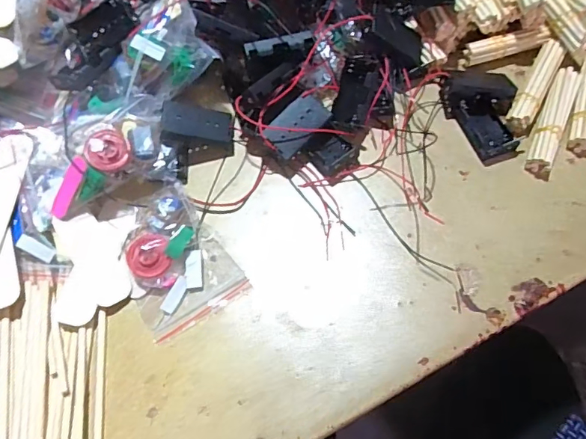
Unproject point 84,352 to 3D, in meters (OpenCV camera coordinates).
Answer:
(-0.148, 0.095, 0.342)

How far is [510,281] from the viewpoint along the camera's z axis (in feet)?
1.118

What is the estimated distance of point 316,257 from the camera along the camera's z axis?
36.3 centimetres

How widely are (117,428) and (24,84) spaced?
0.982 ft

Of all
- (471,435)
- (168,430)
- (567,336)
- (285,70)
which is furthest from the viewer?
(567,336)

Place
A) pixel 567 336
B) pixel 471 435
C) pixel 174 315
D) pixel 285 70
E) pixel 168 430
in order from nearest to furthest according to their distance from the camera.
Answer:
pixel 168 430 → pixel 174 315 → pixel 285 70 → pixel 471 435 → pixel 567 336

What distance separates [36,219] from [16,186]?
0.102 ft

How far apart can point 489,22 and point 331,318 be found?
0.295 metres

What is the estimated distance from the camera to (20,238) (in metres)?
0.362

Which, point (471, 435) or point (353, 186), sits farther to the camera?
point (471, 435)

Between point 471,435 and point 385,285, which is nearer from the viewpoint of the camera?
point 385,285

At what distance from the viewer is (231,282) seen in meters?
0.359

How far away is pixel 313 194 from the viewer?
1.261 ft

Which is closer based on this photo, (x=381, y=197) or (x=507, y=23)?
(x=381, y=197)

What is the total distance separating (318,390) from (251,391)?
0.151 ft

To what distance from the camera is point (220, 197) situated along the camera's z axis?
0.389m

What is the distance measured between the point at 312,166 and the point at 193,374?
18.7 cm

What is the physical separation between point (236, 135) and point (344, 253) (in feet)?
0.476

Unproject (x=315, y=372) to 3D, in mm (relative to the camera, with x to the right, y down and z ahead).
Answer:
(16, 105, 326)

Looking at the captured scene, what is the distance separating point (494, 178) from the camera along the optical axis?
37.9 cm

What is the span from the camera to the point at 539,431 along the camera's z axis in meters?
0.500

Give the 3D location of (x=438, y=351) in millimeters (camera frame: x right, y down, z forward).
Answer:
(102, 92, 326)

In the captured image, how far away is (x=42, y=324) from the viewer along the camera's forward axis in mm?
346
